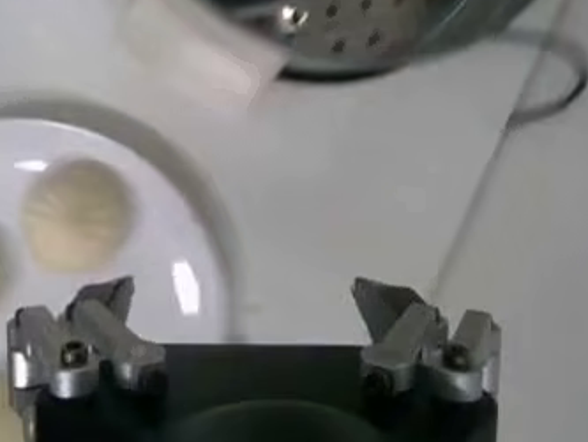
Question: Is the baozi small enough across to fit a 10 centimeters opening?
Answer: yep

Question: Estimate, in the real 3D scene, the distance from the plate at (2, 151) to the baozi at (76, 214). [cm] Just the number.
Answer: 6.9

